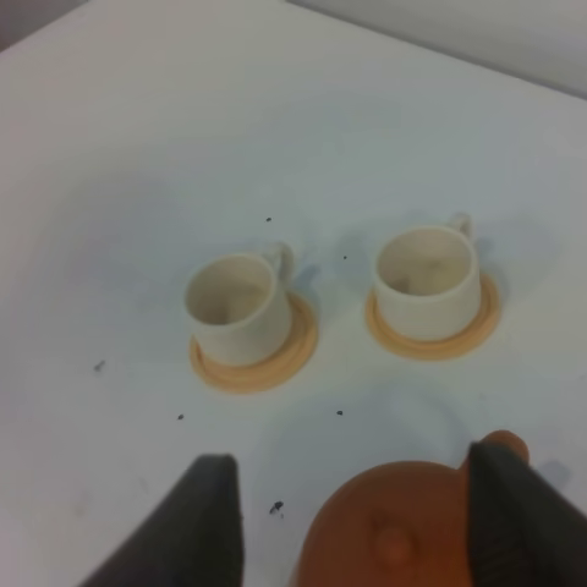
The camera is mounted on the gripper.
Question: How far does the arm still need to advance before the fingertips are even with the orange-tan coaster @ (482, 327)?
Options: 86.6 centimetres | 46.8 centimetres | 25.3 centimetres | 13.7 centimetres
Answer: 25.3 centimetres

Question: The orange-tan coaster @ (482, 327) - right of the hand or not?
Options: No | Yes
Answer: Yes

